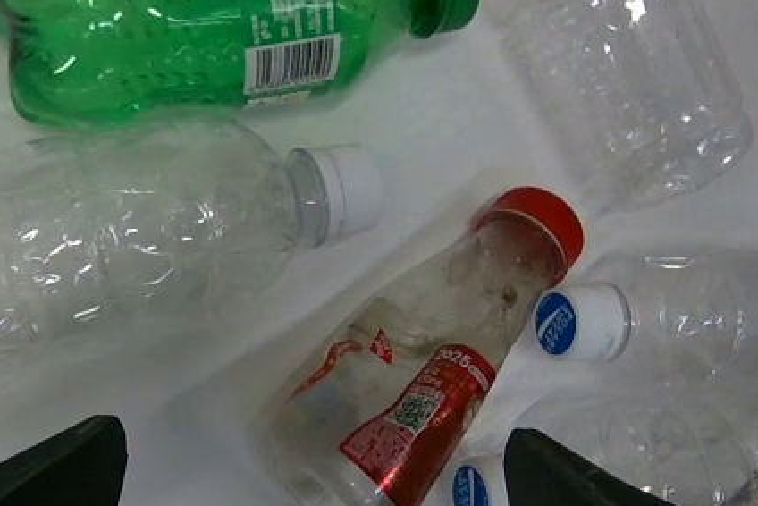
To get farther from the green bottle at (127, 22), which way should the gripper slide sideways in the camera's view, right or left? right
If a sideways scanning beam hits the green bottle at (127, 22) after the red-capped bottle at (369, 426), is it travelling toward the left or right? left
